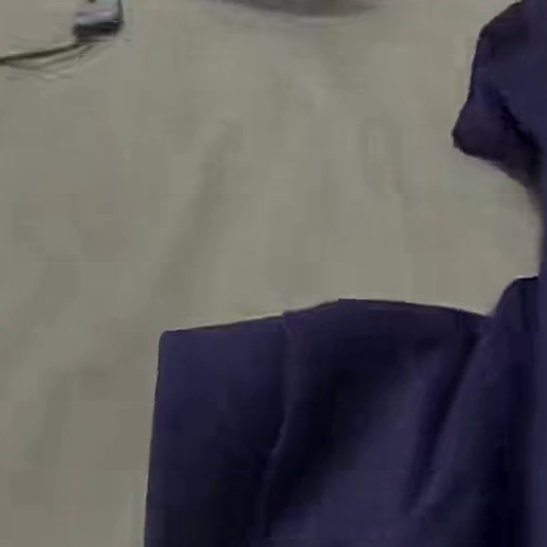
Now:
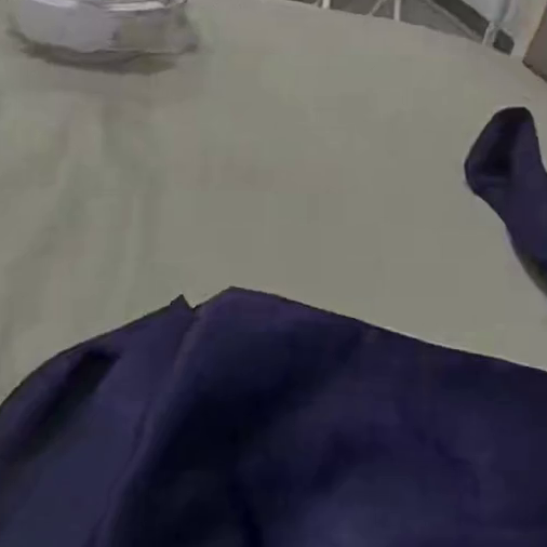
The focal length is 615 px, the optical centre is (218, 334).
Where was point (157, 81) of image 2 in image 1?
[359, 22]
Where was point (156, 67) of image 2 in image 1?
[354, 8]
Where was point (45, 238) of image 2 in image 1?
[295, 187]
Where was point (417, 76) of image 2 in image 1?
out of view
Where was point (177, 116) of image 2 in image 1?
[392, 59]
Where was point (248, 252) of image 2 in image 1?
[503, 204]
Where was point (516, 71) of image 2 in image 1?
out of view
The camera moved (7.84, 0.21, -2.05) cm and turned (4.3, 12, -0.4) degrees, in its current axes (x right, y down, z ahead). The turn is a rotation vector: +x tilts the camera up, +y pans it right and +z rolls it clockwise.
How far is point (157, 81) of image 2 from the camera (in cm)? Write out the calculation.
Match in image 1: (359, 22)
Lens distortion: too large to triangulate
Depth ≈ 55.5 cm
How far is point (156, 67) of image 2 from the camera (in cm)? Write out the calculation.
Match in image 1: (354, 8)
Lens distortion: too large to triangulate
Depth ≈ 57.7 cm
